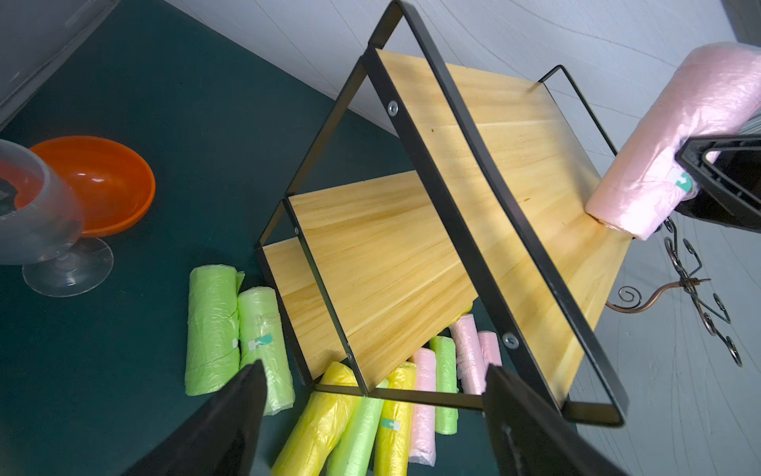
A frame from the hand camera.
1. Out of the yellow roll @ x=321, y=425 and the outer pink roll @ x=424, y=357, which is closer to where the gripper's fingertips are?
The yellow roll
2. Vertical direction only, in the image: which way is the yellow roll @ x=321, y=425 from the lime green roll @ x=262, y=342, up or down?
Down
3. From the camera's view, compared with the lime green roll @ x=262, y=342, is the outer pink roll @ x=424, y=357 right or left?
Right
4. i'm wondering: would 40 cm forward take the fingertips past the lime green roll @ x=262, y=342? Yes or no?
Yes
